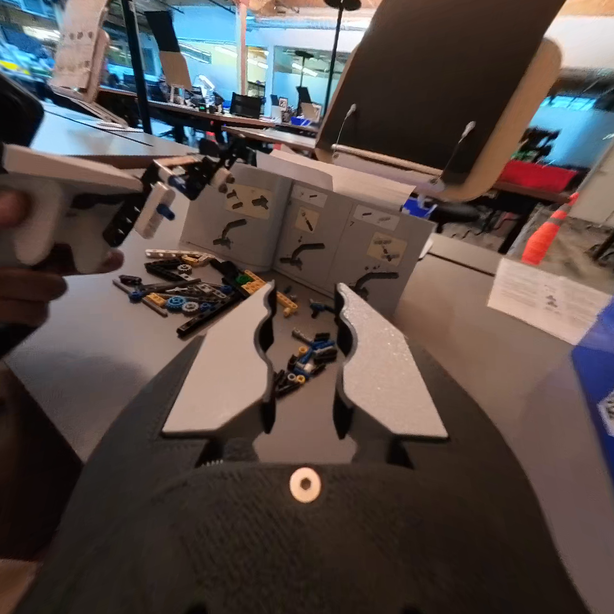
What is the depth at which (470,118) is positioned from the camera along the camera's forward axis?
1.294 ft

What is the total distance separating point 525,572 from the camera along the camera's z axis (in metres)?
0.040

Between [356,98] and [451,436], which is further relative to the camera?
[356,98]

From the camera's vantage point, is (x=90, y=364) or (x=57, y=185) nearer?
(x=57, y=185)

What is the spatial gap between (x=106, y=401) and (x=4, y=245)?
0.118 meters

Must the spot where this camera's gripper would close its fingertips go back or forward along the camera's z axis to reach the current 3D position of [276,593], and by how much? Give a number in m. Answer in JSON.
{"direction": "back", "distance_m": 0.115}

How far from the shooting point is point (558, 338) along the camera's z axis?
353 mm

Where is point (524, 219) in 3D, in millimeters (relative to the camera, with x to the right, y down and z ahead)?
(1318, -531, 1558)

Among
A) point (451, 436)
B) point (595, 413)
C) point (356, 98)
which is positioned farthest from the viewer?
point (356, 98)

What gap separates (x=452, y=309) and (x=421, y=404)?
0.354 meters

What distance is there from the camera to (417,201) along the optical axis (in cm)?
46.3

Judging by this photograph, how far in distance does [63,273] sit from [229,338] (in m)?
0.180

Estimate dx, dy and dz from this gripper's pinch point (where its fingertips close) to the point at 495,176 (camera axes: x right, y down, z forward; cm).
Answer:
(28.2, -18.1, 23.3)

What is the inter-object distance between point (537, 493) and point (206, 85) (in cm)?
678.2

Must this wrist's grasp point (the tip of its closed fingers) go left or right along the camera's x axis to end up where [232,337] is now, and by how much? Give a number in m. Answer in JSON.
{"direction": "left", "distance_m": 0.027}

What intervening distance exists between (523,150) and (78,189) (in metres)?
2.389

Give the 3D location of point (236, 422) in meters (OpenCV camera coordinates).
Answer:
(-0.018, 0.029, 0.065)

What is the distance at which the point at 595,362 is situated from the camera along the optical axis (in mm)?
277

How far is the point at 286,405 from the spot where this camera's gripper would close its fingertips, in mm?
113

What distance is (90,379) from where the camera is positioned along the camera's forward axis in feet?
0.669

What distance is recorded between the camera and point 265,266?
0.368 m

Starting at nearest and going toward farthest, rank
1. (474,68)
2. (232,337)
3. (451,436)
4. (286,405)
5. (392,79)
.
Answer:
(451,436)
(232,337)
(286,405)
(474,68)
(392,79)

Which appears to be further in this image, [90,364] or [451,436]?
[90,364]

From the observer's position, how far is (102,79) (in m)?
3.649

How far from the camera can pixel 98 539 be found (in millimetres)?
46

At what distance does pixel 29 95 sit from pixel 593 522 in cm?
50.7

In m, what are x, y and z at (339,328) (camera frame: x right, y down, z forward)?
(0.013, 0.009, 0.108)
